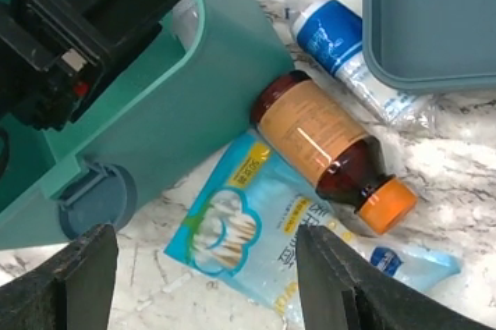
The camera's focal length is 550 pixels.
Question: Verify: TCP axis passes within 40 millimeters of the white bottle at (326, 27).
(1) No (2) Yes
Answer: 1

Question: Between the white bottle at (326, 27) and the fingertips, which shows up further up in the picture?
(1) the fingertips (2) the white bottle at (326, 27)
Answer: 2

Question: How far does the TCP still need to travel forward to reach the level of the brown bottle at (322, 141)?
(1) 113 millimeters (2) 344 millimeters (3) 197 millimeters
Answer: 1

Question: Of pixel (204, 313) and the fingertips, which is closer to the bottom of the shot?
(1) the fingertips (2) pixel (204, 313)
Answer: 2

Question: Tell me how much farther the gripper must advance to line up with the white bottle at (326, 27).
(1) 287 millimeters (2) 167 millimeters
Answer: 2

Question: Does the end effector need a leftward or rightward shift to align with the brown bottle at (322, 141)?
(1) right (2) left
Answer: 1

